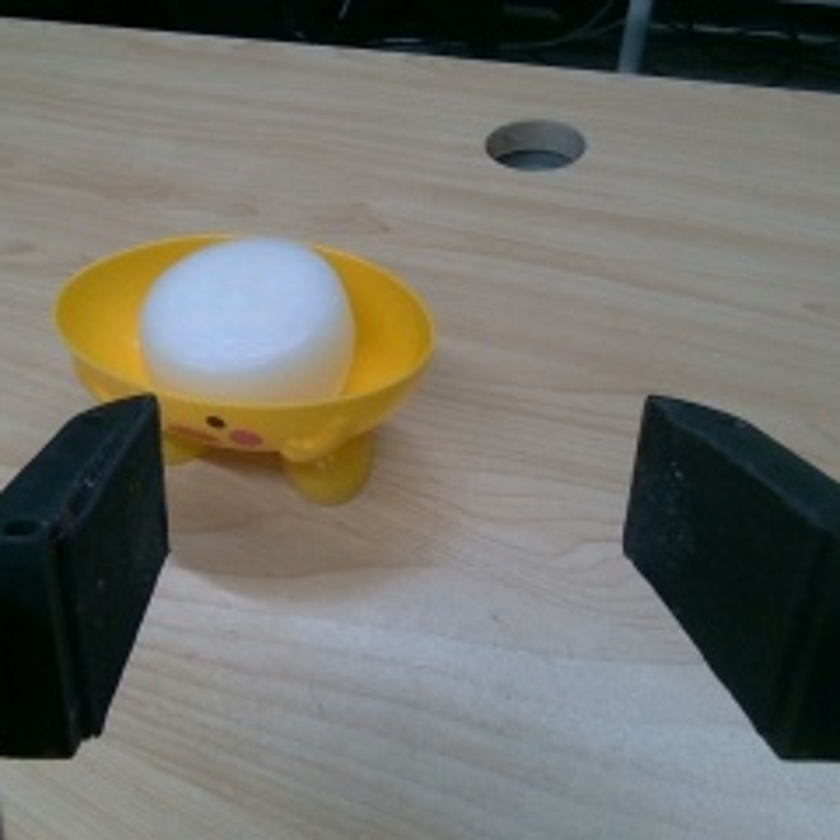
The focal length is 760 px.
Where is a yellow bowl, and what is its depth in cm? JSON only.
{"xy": [316, 432], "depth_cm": 21.7}
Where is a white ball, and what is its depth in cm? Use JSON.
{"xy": [246, 316], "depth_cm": 22.1}
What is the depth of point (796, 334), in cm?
28.3
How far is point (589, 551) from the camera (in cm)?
23.2
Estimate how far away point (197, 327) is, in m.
0.22
